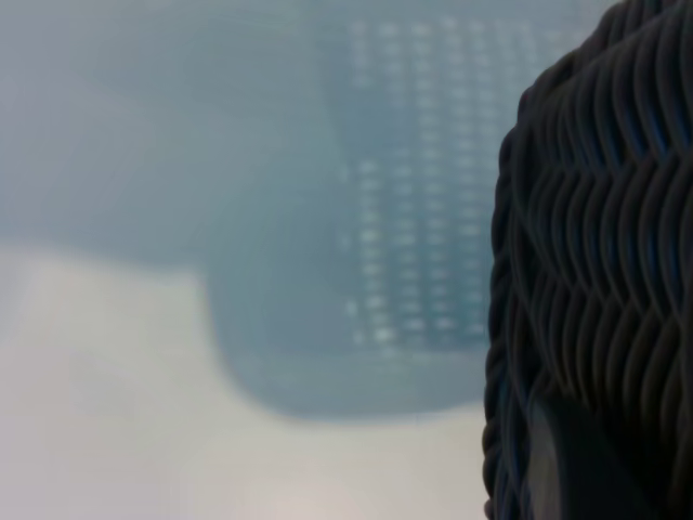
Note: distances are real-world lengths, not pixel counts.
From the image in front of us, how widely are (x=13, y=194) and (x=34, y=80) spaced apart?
0.05 m

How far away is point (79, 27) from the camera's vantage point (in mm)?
244

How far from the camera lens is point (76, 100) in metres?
0.24

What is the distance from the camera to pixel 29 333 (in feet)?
0.83

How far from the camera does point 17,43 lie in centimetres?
24.0

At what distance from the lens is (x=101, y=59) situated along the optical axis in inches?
9.68

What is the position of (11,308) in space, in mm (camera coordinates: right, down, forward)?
(-152, 28, 251)

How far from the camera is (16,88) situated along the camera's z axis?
24.2 centimetres

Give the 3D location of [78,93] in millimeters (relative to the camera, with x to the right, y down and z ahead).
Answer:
(-119, -66, 244)

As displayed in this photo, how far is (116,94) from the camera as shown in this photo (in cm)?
24.4

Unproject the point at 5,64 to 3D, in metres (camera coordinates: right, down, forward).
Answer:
(-0.148, -0.077, 0.240)

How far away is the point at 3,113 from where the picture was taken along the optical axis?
9.53 inches

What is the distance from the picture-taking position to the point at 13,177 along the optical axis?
24.4 centimetres
